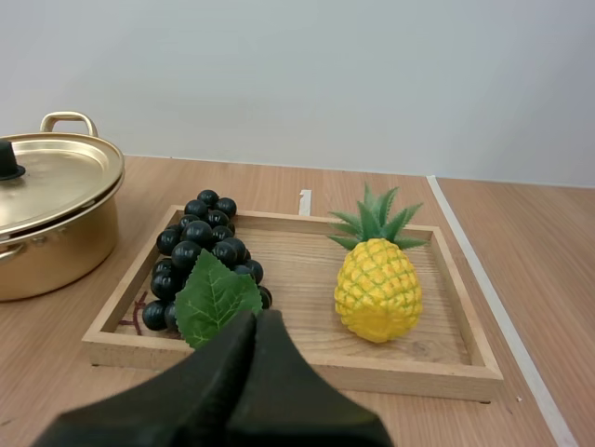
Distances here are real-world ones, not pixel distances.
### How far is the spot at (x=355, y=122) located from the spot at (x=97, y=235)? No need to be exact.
About 31 cm.

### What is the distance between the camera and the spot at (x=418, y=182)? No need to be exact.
About 47 cm.

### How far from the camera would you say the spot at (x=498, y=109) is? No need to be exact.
About 43 cm.

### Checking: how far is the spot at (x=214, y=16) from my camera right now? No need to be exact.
About 39 cm.

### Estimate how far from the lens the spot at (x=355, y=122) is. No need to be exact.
About 45 cm.

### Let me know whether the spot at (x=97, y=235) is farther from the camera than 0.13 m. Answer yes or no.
Yes.

